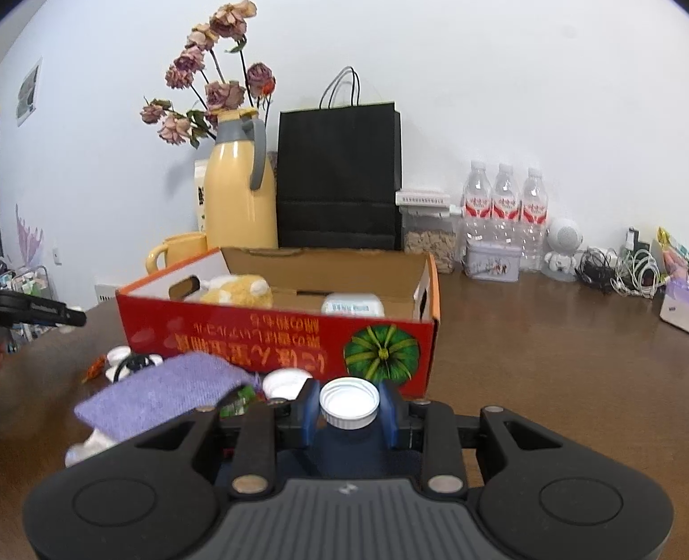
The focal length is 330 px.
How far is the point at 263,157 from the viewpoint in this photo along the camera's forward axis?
51.3cm

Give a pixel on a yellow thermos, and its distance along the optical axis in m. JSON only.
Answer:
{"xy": [239, 200], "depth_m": 0.548}

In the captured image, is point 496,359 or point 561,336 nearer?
point 496,359

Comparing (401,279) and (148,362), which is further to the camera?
(401,279)

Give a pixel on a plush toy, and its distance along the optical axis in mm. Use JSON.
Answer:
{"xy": [239, 290], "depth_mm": 354}

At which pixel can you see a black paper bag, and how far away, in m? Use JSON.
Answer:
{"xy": [340, 178], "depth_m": 0.632}

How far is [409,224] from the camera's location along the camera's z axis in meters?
0.609

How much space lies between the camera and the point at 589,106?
1.701 feet

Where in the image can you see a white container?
(353, 305)

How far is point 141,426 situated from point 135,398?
34mm

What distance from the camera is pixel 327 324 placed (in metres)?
0.245

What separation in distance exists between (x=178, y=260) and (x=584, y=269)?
0.831 meters

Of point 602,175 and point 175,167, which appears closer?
point 602,175

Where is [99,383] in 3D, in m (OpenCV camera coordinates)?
(-0.246, 0.097, 0.254)

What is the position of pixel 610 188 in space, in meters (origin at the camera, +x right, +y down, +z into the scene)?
(0.600, -0.226, 0.557)

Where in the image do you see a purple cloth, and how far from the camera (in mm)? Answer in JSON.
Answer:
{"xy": [165, 393], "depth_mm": 188}

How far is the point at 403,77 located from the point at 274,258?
1.644ft

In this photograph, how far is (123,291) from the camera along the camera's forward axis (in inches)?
11.98

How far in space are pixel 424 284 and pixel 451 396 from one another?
165 mm

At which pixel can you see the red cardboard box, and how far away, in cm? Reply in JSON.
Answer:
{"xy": [277, 343], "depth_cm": 26.1}

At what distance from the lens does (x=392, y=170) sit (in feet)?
1.929

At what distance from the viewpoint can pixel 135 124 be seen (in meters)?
0.857

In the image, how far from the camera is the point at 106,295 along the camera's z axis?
1.102 m
